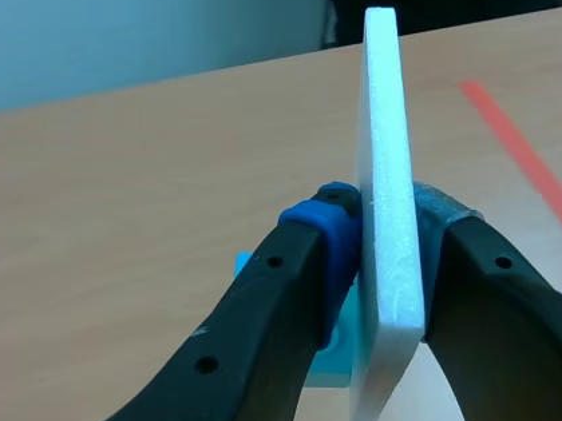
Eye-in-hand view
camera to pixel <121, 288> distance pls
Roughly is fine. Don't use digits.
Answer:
thirty-five centimetres
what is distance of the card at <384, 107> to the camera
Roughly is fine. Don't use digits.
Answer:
ten centimetres
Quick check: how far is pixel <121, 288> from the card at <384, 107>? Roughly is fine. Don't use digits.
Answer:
twenty-nine centimetres
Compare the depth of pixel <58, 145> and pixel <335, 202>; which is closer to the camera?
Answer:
pixel <335, 202>
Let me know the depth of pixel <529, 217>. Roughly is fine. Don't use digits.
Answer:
thirty-four centimetres
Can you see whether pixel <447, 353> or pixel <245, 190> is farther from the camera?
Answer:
pixel <245, 190>
